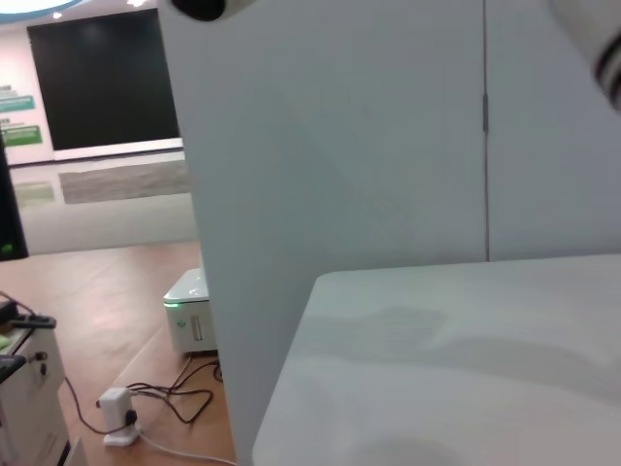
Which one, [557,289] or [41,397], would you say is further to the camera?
[41,397]

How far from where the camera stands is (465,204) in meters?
0.743

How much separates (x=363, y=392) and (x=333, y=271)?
1.078 feet

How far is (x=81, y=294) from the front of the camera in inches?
122.24

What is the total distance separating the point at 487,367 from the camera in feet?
1.633

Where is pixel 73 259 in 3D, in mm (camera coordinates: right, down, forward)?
(-1534, 158, 3726)

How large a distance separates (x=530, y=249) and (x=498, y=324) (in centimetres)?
21.4

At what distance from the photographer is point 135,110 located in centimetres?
639.1

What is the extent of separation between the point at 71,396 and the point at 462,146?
1845 mm

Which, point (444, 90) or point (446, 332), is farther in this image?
point (444, 90)

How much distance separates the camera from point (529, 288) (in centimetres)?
65.0

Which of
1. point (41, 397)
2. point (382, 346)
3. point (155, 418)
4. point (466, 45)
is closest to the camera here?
point (382, 346)

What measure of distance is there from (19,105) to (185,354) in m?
5.927

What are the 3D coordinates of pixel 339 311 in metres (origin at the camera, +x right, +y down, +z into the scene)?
(0.024, 0.084, 0.641)

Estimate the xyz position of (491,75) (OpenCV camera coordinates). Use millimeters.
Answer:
(204, -186, 692)

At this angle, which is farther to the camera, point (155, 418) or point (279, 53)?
point (155, 418)

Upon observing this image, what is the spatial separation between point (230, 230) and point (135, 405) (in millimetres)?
1400

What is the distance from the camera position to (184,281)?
2.379 meters

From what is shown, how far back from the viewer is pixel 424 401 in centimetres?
45.5

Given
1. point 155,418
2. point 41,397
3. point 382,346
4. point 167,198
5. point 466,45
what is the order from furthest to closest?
1. point 167,198
2. point 155,418
3. point 41,397
4. point 466,45
5. point 382,346

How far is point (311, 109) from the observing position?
731 mm

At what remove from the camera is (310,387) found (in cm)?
49.1

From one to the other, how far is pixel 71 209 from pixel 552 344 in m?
5.126
